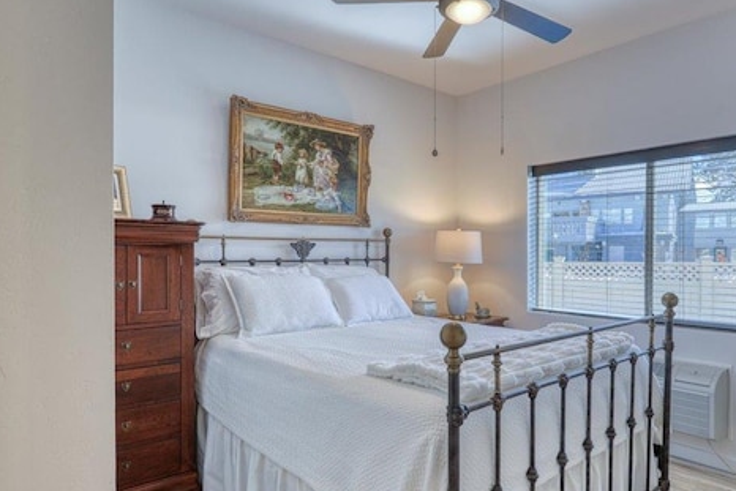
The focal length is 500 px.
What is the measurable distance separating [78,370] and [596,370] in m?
1.74

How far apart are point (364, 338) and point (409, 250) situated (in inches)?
66.7

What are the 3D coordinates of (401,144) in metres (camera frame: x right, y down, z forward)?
(0.30, -0.85, 4.25)

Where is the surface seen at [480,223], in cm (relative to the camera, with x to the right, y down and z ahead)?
(101, -19, 435)

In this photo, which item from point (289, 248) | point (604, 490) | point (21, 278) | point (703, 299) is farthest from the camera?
point (289, 248)

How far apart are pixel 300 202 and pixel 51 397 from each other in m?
2.92

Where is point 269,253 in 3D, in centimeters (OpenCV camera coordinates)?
(-67, 6, 353)

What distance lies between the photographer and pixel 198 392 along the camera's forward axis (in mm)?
2654

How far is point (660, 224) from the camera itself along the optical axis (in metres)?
3.18

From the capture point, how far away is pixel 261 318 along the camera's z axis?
2.74m

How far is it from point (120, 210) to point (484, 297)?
286 cm

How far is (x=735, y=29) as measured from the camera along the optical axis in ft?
9.15

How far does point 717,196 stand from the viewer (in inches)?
114

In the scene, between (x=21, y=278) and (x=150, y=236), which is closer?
(x=21, y=278)

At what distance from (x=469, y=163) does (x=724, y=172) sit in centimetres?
205

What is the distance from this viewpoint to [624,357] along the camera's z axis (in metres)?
2.06

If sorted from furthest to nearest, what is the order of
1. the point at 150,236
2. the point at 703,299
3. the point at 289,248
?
the point at 289,248, the point at 703,299, the point at 150,236

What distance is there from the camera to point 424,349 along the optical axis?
240 centimetres

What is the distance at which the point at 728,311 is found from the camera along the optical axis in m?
2.82

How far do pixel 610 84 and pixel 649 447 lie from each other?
2456 millimetres

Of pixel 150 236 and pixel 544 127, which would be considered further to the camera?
pixel 544 127

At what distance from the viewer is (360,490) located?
1520 mm
